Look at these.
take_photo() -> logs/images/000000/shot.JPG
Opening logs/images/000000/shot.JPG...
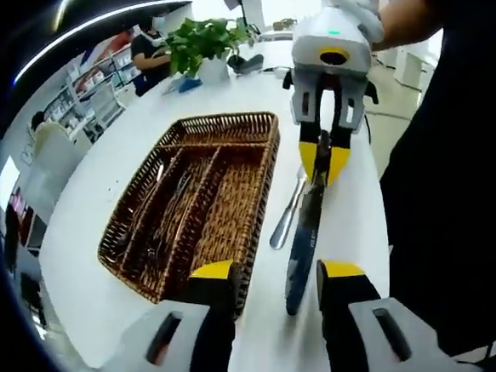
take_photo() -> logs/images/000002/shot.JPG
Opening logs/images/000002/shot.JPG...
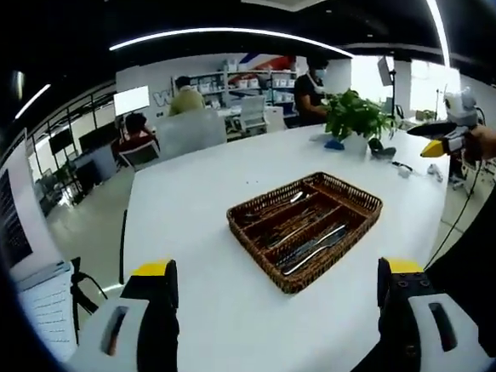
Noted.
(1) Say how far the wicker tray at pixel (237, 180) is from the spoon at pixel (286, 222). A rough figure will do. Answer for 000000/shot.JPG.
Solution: The distance separating the wicker tray at pixel (237, 180) and the spoon at pixel (286, 222) is roughly 11 cm.
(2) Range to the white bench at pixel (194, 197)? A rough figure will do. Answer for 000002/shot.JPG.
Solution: The camera's distance to the white bench at pixel (194, 197) comes out to 62 cm.
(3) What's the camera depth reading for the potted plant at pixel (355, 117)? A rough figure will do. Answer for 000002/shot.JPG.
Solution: The estimated depth of the potted plant at pixel (355, 117) from the camera is 68 cm.
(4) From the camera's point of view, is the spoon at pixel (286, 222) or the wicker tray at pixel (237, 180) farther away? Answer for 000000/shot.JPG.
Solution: Of the wicker tray at pixel (237, 180) and the spoon at pixel (286, 222), the camera is farther from the wicker tray.
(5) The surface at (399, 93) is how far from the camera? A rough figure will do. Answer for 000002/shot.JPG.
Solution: Along the camera's viewing axis, the surface at (399, 93) is 318 cm out.
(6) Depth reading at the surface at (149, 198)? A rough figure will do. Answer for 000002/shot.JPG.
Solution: The surface at (149, 198) appears at a camera distance of 66 cm.
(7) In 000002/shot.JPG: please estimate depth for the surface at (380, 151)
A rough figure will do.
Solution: From the lens, the surface at (380, 151) is about 69 cm away.
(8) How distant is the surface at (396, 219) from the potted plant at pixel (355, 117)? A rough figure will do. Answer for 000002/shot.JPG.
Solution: The estimated distance from the surface at (396, 219) to the potted plant at pixel (355, 117) is 52 cm.
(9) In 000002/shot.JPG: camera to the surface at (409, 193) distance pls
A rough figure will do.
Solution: The camera is separated from the surface at (409, 193) by 46 cm.
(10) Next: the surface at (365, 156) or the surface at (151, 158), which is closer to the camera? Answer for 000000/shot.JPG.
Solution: Looking at the surface at (365, 156) and the surface at (151, 158), what sits nearer the lens is the surface at (365, 156).
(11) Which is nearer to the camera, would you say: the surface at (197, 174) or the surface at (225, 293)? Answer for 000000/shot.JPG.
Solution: Of the two, the surface at (197, 174) and the surface at (225, 293), the one nearest the camera is the surface at (225, 293).
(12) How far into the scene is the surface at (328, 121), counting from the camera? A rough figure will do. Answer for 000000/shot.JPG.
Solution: The distance from the camera to the surface at (328, 121) is 36 cm.
